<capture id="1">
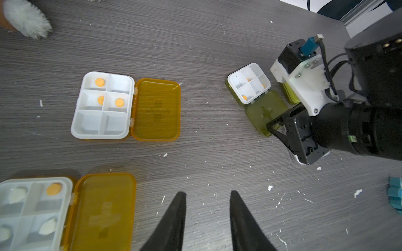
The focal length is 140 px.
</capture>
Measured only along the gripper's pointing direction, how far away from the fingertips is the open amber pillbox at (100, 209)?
Estimated 4.4 cm.

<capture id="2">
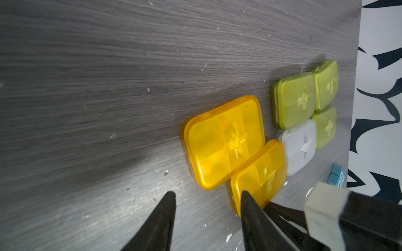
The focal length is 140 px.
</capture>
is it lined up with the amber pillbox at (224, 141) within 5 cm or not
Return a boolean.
True

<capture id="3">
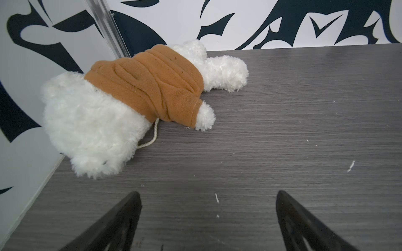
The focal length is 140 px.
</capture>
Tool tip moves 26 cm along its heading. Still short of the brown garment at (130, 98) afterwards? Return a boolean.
False

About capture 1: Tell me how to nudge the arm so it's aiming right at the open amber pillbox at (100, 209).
Move 12.5 cm left and 7.7 cm down to align with the open amber pillbox at (100, 209).

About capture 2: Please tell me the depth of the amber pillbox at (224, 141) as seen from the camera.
That's 13.6 cm.

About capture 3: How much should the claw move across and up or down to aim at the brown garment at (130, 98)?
Just 9.4 cm left and 3.2 cm up.

